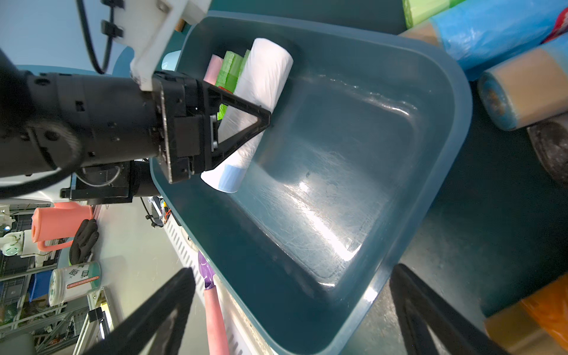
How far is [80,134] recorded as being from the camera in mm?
115

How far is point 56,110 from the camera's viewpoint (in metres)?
0.106

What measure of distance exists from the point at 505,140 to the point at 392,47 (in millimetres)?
117

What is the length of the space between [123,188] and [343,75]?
0.369 metres

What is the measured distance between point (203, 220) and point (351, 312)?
0.682 ft

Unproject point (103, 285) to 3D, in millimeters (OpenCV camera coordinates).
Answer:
(-507, 307, 562)

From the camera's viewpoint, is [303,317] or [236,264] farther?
[236,264]

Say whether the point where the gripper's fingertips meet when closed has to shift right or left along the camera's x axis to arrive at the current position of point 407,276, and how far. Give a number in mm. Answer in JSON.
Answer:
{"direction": "right", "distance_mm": 48}

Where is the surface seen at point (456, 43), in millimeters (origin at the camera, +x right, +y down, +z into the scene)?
(128, -86, 146)

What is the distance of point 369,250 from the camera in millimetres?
198

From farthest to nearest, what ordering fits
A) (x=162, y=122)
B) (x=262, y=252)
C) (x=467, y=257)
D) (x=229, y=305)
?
(x=229, y=305) → (x=262, y=252) → (x=467, y=257) → (x=162, y=122)

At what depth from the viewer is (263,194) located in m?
0.280

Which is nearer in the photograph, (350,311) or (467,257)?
(350,311)

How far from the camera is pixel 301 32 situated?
18.7 cm

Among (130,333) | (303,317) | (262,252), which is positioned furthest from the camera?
(262,252)

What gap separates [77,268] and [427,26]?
874 mm

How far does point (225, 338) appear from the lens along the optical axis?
283 mm

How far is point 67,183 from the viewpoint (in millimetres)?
265

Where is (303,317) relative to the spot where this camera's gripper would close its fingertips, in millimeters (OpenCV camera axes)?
(15, 81, 96)

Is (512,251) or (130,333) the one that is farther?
(512,251)

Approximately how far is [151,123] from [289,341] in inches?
7.52

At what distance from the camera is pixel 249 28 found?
0.240 m

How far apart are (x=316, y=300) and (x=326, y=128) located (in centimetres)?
17.9

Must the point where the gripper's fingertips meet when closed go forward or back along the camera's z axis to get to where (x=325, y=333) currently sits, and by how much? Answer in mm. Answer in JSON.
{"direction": "forward", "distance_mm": 70}

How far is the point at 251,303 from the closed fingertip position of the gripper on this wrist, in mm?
125

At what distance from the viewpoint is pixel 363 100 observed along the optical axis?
0.215 metres

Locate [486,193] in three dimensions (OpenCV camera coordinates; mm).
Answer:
(164, 19, 160)
